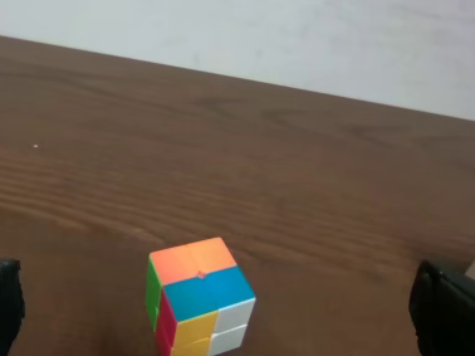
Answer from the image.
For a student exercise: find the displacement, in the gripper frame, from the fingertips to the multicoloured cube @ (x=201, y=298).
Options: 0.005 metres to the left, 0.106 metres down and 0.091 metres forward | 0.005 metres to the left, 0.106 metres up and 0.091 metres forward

0.005 metres to the left, 0.106 metres down and 0.091 metres forward

